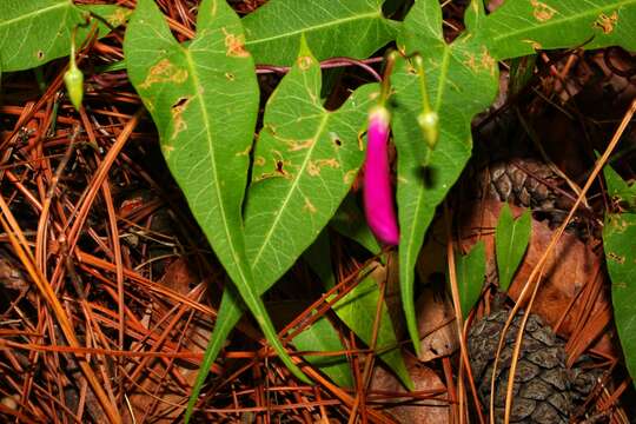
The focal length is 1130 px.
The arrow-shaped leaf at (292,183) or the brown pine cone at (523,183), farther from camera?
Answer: brown pine cone
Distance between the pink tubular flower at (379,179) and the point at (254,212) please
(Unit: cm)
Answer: 5
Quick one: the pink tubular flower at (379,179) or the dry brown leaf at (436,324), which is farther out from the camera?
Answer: dry brown leaf
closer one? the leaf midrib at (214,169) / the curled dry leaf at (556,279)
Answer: leaf midrib
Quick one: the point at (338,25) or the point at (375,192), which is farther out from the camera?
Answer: point at (338,25)
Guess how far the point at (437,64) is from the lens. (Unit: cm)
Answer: 37
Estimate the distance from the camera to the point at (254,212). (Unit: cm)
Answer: 36
